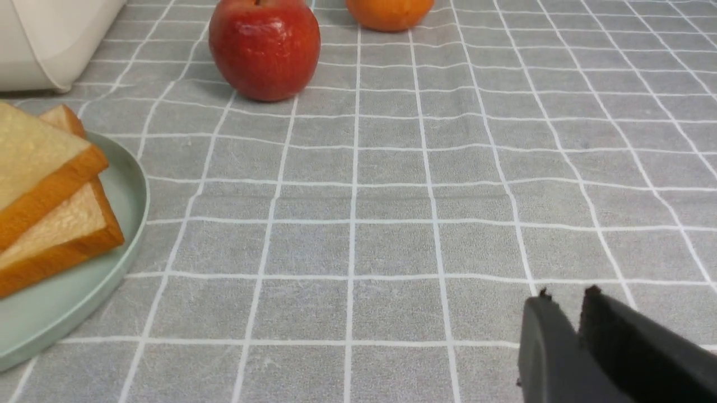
I'm trying to figure out how much farther back the spot at pixel [324, 52] is than the spot at pixel [611, 292]. Any idea, in cm? Roughly is fine. Answer: 19
Distance from camera to the spot at pixel [124, 73]: does it exceed 93 centimetres? Answer: no
Which of the spot at pixel [325, 88] or the spot at pixel [332, 287] is the shorter distance from the camera? Answer: spot at pixel [332, 287]
